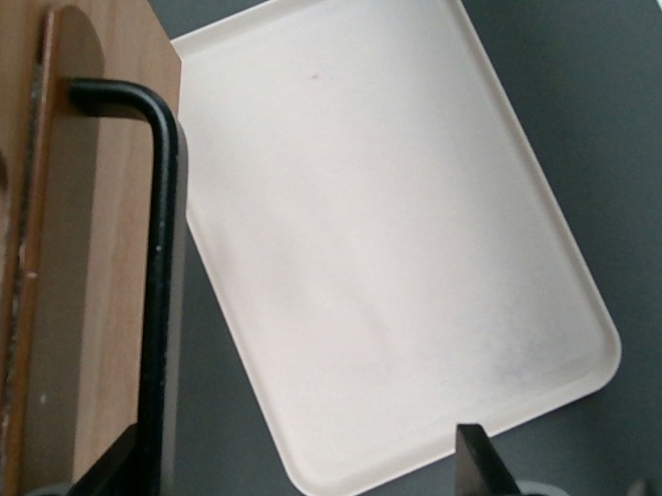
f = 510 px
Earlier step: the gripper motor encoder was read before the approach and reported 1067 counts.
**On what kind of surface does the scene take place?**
A plain dark grey surface

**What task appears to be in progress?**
Possibly gripping or pulling a handle

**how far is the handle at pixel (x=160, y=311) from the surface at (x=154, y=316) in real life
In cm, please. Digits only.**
0.2

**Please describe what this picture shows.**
A black bar handle attached to a wooden object appears on the left, beside a pale, empty tray with rounded corners on a dark grey surface, with dark gripper fingers at the bottom edge.

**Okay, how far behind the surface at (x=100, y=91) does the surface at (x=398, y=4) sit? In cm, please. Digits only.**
28.4

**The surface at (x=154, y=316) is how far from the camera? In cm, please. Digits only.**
12.8

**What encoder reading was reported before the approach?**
1067 counts

